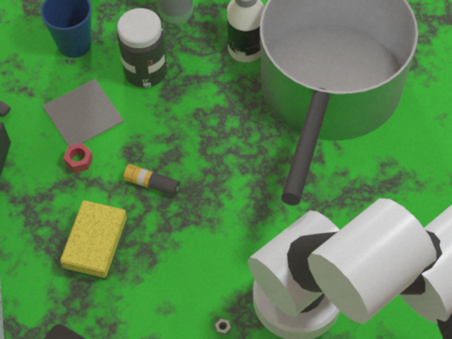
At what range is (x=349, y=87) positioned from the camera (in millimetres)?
1323

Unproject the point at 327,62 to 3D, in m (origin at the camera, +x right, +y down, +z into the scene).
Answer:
(0.140, -0.148, 1.344)

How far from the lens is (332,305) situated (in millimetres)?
1133

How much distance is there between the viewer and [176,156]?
1.278 m

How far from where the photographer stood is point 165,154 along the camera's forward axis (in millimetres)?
1279

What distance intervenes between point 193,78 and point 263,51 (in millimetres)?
145

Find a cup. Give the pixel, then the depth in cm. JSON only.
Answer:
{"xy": [69, 17], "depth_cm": 135.7}

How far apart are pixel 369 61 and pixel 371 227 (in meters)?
0.499

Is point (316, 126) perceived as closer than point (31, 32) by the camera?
Yes

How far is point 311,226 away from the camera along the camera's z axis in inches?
41.87

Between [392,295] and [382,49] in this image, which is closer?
[392,295]

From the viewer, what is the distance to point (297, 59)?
1.347 meters

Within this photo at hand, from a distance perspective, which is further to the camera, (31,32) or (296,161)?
(31,32)

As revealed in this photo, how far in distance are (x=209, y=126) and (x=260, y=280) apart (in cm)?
28.3

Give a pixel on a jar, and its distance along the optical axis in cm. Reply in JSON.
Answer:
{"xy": [142, 47], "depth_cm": 125.2}

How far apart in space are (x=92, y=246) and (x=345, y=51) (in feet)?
1.474

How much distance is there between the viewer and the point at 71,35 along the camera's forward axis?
4.278ft

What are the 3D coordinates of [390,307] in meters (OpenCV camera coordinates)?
(0.198, 0.166, 1.168)

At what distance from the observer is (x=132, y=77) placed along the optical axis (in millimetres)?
1312
